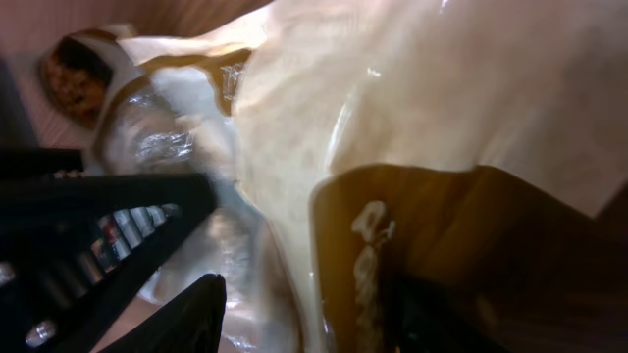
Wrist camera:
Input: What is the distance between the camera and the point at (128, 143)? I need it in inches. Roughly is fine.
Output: Depth: 5 in.
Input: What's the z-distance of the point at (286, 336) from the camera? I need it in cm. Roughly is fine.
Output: It's about 11 cm away.
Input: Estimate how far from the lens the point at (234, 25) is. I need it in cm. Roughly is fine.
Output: Estimated at 11 cm.
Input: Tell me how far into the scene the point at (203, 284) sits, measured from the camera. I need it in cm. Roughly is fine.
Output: Maybe 8 cm.
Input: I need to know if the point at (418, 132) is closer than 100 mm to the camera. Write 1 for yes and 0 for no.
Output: 1
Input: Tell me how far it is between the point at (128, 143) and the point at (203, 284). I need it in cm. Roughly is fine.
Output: About 8 cm.
